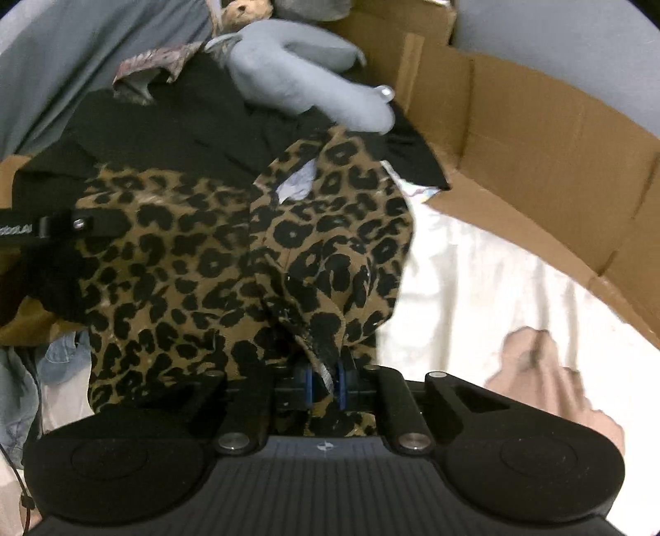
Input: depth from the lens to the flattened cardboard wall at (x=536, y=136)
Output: 0.326 metres
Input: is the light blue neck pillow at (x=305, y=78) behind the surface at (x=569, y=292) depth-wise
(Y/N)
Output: Y
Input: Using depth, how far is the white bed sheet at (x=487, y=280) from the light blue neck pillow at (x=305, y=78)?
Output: 0.328 metres
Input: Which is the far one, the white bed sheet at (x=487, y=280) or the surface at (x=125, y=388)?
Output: The white bed sheet at (x=487, y=280)
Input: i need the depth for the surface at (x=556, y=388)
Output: 0.209 metres
